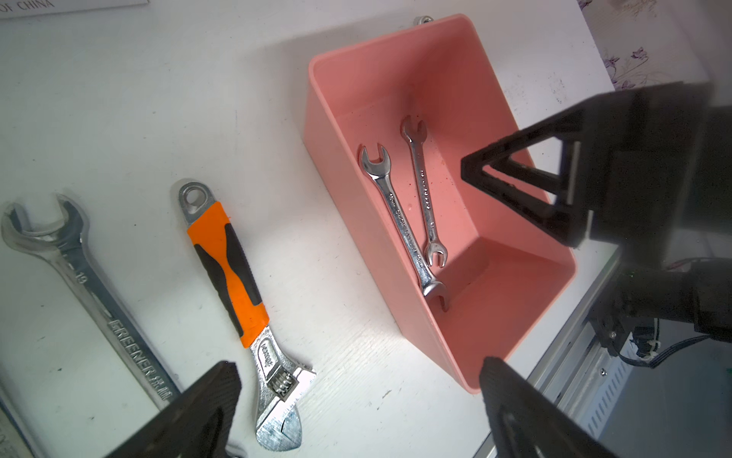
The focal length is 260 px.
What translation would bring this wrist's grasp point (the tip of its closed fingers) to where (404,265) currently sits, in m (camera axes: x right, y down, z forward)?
(0.027, -0.026, 0.070)

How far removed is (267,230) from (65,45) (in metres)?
0.18

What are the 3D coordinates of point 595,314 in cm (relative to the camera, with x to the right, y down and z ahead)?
(32.8, 11.7, 36.0)

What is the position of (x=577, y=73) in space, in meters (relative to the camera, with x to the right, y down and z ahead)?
(0.358, -0.236, 0.424)

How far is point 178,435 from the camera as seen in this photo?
66 millimetres

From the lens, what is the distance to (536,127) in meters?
0.15

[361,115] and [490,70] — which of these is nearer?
[490,70]

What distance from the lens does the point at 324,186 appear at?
236mm

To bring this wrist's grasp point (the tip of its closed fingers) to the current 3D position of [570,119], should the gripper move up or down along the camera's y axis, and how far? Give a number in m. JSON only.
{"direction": "up", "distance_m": 0.102}

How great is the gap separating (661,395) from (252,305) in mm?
626

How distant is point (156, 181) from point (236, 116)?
76 millimetres

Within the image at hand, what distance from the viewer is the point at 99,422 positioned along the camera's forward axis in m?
0.16

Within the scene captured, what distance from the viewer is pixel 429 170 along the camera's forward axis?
28.3 centimetres

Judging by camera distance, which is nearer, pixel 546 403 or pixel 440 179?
pixel 546 403

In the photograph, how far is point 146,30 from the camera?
0.20 m

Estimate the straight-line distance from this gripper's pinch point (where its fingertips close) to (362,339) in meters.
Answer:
0.15

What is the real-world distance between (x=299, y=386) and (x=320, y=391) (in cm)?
2.6

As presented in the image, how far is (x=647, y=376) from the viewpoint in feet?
1.30

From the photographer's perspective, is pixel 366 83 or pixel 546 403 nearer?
pixel 546 403

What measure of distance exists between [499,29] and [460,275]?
0.33 metres

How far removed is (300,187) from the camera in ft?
0.74

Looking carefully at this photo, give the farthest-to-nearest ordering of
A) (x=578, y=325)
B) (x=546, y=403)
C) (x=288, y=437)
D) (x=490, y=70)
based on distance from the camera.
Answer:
(x=578, y=325)
(x=490, y=70)
(x=288, y=437)
(x=546, y=403)

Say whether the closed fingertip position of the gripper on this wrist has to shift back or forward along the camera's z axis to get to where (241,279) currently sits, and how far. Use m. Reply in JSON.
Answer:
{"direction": "forward", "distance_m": 0.095}

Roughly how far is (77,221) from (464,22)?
0.31 metres

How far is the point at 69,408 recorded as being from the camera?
0.521 ft

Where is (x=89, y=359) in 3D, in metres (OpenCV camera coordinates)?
(-0.175, 0.080, 0.164)

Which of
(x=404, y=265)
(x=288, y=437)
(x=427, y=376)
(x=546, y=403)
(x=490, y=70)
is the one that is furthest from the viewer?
(x=427, y=376)
